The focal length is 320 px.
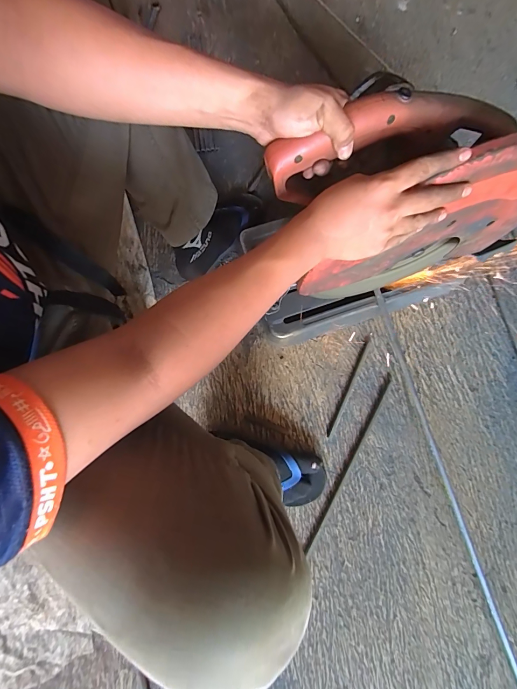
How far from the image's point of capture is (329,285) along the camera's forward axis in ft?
1.504

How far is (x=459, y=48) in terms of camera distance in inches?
33.88

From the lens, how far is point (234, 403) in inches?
27.01

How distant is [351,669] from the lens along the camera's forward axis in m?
0.582

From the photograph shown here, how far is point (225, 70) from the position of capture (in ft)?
0.977

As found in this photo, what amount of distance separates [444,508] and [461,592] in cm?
14.6

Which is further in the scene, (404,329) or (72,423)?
(404,329)

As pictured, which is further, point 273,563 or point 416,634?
point 416,634

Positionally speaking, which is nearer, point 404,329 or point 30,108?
point 30,108

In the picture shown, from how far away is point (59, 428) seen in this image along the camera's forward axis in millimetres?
197

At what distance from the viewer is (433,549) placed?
2.044ft

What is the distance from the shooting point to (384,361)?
0.701 m

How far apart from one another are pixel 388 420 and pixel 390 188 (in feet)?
1.647

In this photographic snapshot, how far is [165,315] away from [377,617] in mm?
691

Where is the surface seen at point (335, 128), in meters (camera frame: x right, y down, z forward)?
(0.071, -0.201, 0.301)

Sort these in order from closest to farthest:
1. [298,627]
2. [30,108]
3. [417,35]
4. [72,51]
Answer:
1. [298,627]
2. [72,51]
3. [30,108]
4. [417,35]

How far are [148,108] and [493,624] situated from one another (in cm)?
95.9

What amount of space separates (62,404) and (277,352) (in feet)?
1.746

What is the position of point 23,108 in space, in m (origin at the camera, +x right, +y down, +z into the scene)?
(-0.256, -0.257, 0.352)

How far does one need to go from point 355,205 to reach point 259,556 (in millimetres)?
305

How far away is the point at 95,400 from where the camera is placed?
0.706 feet

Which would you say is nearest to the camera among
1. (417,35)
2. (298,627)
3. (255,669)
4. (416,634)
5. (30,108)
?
(255,669)

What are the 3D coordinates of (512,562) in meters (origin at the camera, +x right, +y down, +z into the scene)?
(0.486, 0.417, 0.620)
